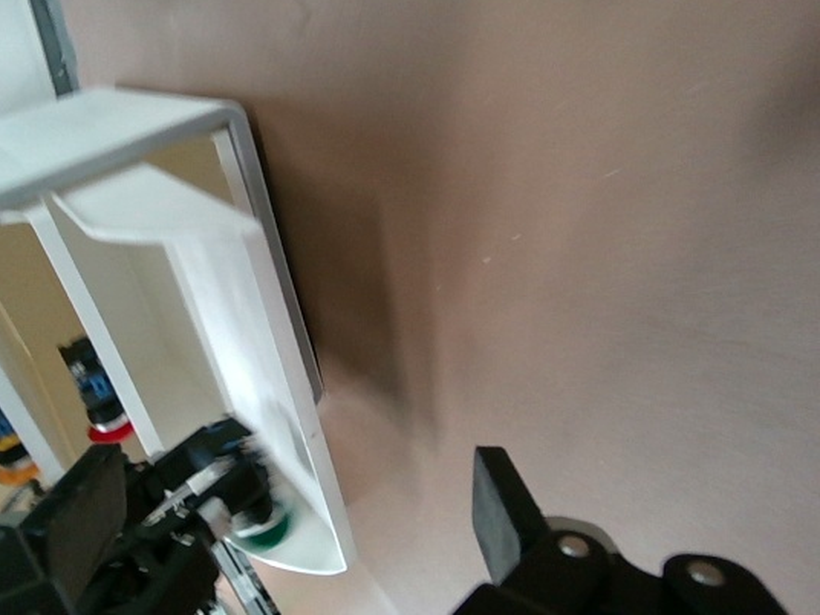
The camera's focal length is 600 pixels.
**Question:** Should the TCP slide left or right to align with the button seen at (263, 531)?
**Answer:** Left

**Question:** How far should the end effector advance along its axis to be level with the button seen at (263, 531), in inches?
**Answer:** 9.4 inches

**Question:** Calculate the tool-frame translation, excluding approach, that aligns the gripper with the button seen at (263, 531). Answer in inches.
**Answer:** Left by 1.6 inches, down by 6.1 inches

